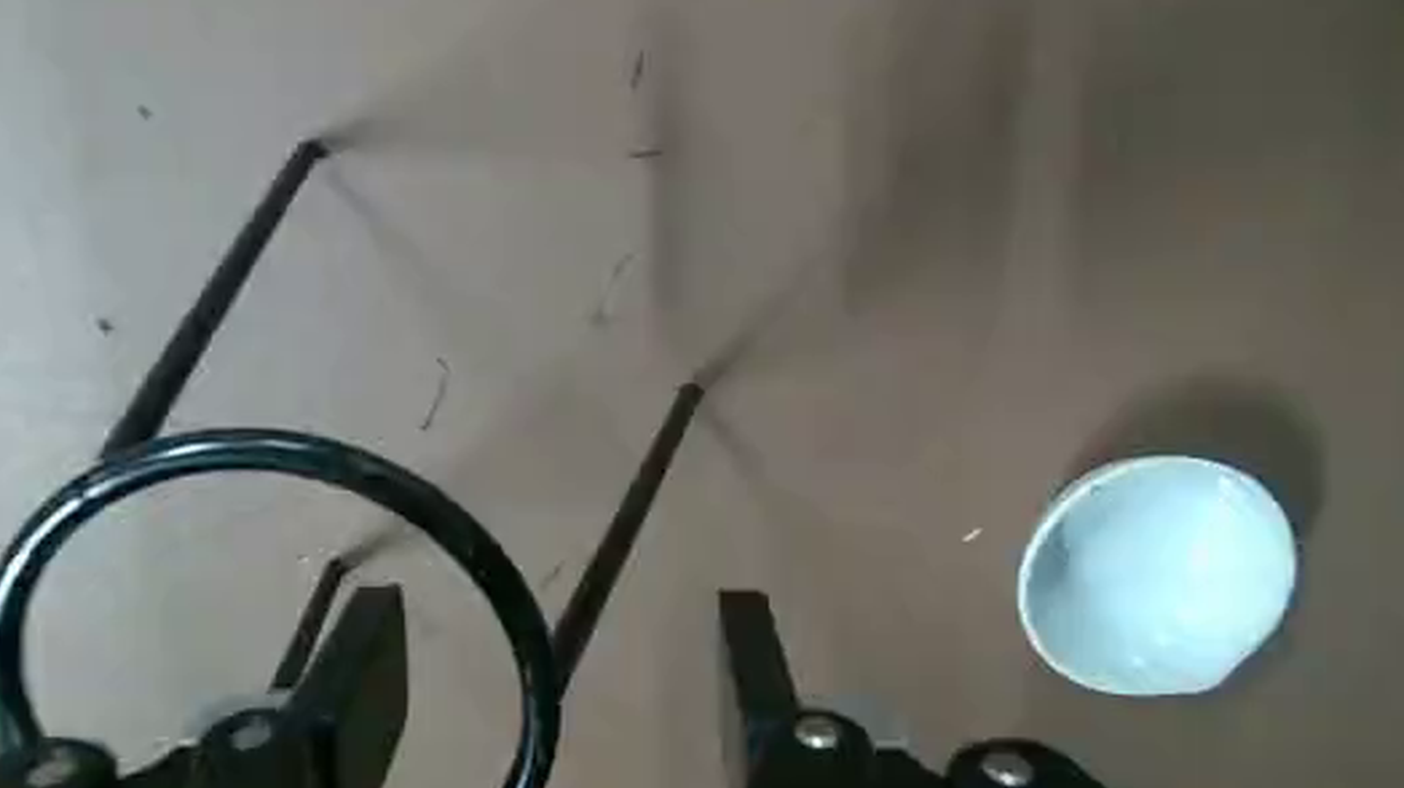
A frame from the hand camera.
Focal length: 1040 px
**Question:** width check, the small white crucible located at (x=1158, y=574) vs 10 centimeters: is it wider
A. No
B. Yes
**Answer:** A

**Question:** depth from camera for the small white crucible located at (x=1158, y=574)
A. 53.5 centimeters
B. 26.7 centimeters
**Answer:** B

